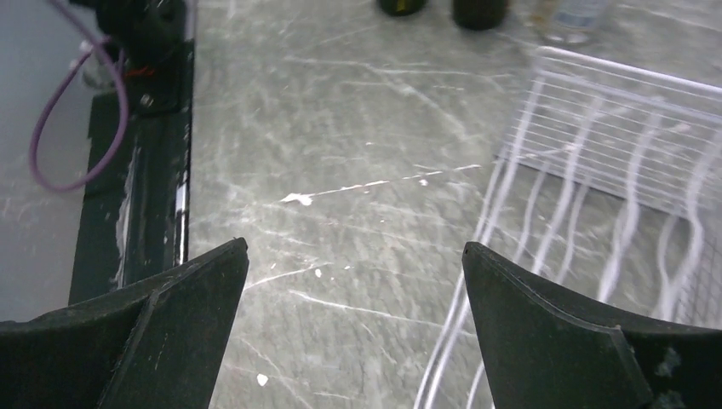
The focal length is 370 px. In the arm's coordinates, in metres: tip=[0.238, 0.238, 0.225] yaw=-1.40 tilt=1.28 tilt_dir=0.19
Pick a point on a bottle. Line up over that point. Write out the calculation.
Bottle: at (474, 17)
Where the gripper would land: (381, 313)
Offset right in the image ≈ 0.118 m
Offset up in the image ≈ 0.339 m
Image right, in the arm's axes = (cos(yaw), sin(yaw)) = (cos(-1.40), sin(-1.40)) = (0.170, -0.985)
Image up, in the arm's axes = (-sin(yaw), cos(yaw)) = (0.985, 0.170)
Move = offset right × image right + offset up × image up = 0.118 × (0.170, -0.985) + 0.339 × (0.985, 0.170) = (0.354, -0.059) m
New position = tip + move = (0.238, 0.238) + (0.354, -0.059) = (0.592, 0.179) m
Distance to move = √(0.354² + (-0.059)²) = 0.359 m
Lined up to begin with (within 0.02 m)? 0.359 ≥ 0.02, so no
